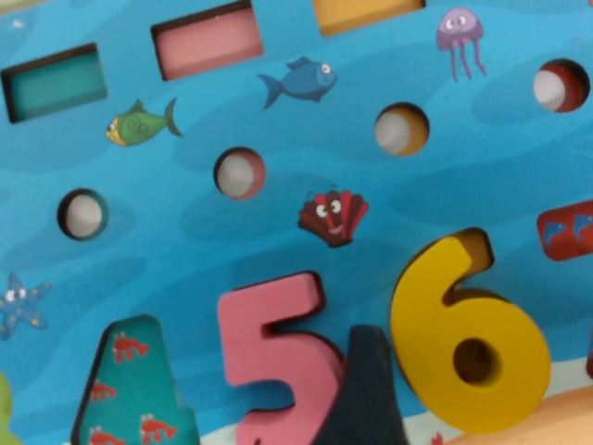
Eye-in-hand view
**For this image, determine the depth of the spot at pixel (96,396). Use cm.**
about 13.8 cm

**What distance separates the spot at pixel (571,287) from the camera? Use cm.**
about 12.7 cm

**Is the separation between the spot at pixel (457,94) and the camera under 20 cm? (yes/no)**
yes

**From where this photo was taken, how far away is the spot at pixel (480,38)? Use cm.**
about 13.1 cm

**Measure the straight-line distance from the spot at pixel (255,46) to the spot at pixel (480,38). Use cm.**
about 5.3 cm

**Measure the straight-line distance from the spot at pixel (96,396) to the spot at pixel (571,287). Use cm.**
about 11.4 cm

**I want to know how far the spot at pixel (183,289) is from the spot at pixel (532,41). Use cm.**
about 9.9 cm

